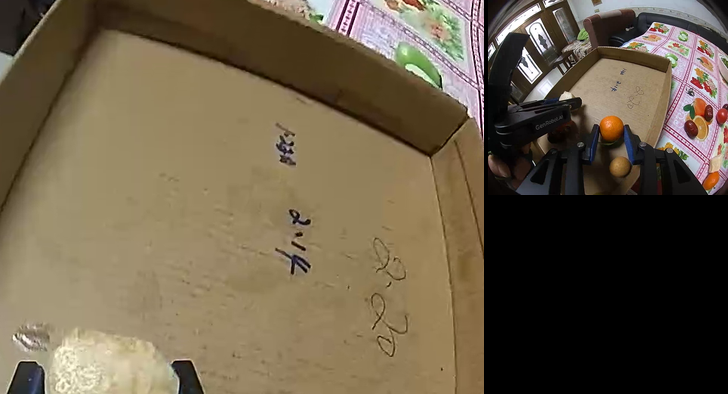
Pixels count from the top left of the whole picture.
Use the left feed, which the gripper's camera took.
From where the picture was taken, the spot at x=306, y=139 is about 8.3 inches away.
From where the picture was taken, the cardboard box near x=203, y=213 is about 6.5 inches away.
From where the picture was taken, the spot at x=243, y=289 is about 6.1 inches away.
From where the picture was taken, the spot at x=436, y=329 is about 7.2 inches away.
From where the picture was taken, the spot at x=320, y=161 is about 8.1 inches away.
From where the picture was taken, the spot at x=119, y=306 is about 5.3 inches away.
A straight line from the spot at x=436, y=329 to the cardboard box near x=203, y=213 would be 4.4 inches long.
